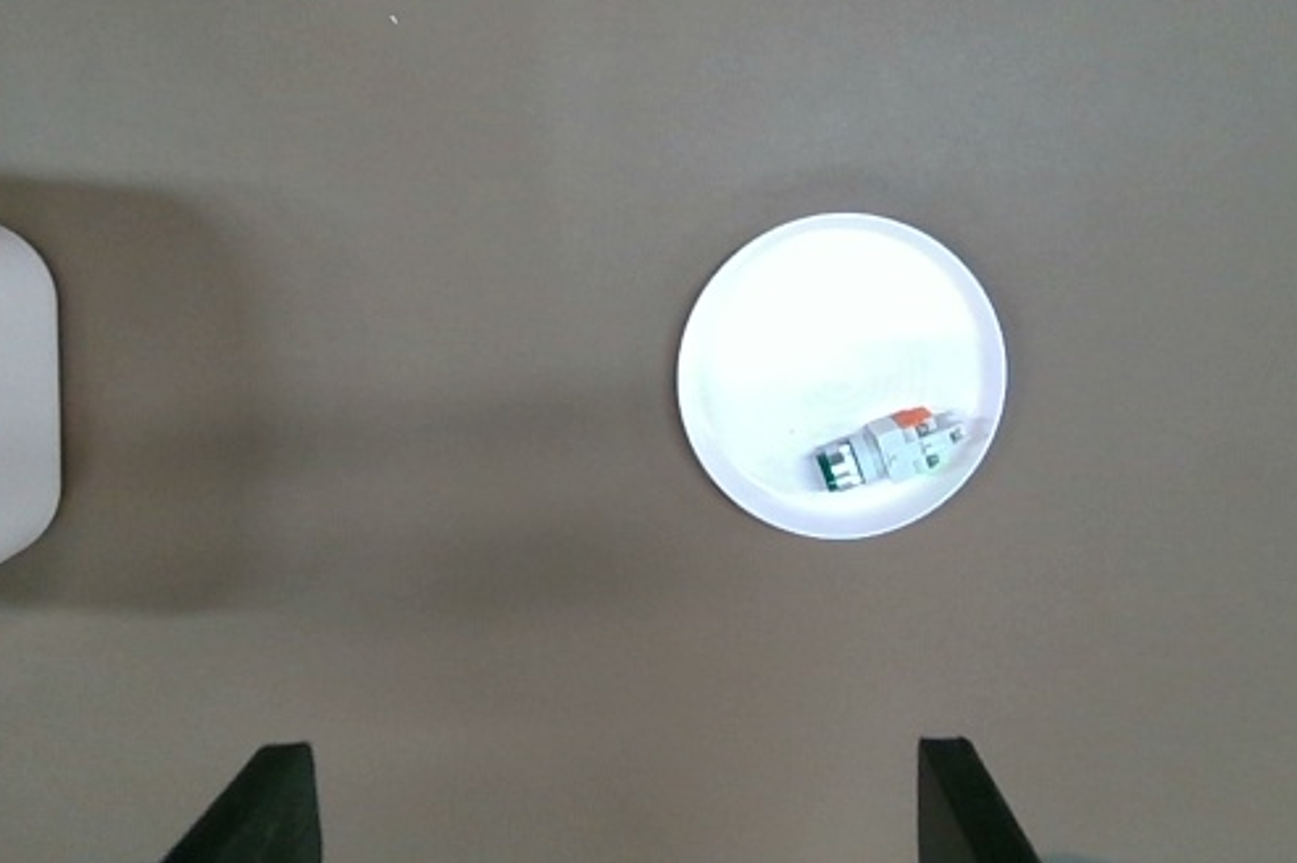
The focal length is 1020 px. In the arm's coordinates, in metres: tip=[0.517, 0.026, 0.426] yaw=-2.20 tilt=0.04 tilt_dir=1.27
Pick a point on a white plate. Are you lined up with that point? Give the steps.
White plate: pixel (840, 322)
Where the gripper would land: (688, 395)
Gap right in the picture ≈ 0.087 m
Gap up in the picture ≈ 0.041 m
Picture right, in the arm's axes = (cos(yaw), sin(yaw)) = (cos(-2.20), sin(-2.20)) = (-0.589, -0.808)
Picture up, in the arm's axes = (-sin(yaw), cos(yaw)) = (0.808, -0.589)
Move = gap right × picture right + gap up × picture up = 0.087 × (-0.589, -0.808) + 0.041 × (0.808, -0.589) = (-0.018, -0.094) m
Target = tip + move = (0.517, 0.026) + (-0.018, -0.094) = (0.499, -0.068) m
Length of the move = √((-0.018)² + (-0.094)²) = 0.096 m
Lined up (within 0.02 m)? 0.096 ≥ 0.02, so no
